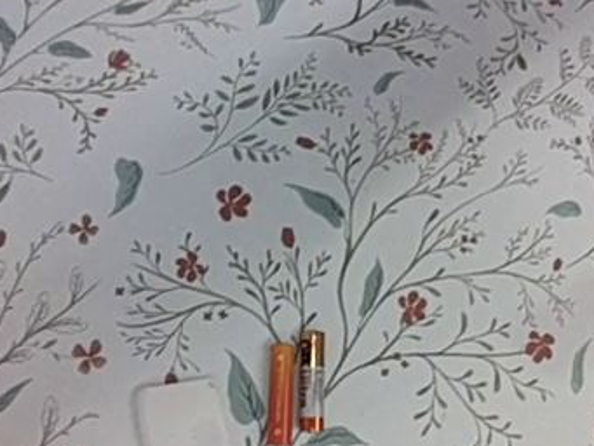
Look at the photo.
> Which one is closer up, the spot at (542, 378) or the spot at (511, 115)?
spot at (542, 378)
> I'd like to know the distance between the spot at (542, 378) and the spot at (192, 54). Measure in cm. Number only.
24.1
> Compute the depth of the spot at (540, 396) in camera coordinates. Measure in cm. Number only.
27.2
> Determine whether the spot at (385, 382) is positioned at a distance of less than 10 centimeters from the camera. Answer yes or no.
No
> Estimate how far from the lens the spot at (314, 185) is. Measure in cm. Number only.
28.2
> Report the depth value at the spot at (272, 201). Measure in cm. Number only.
27.4
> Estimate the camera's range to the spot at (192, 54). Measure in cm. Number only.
29.0
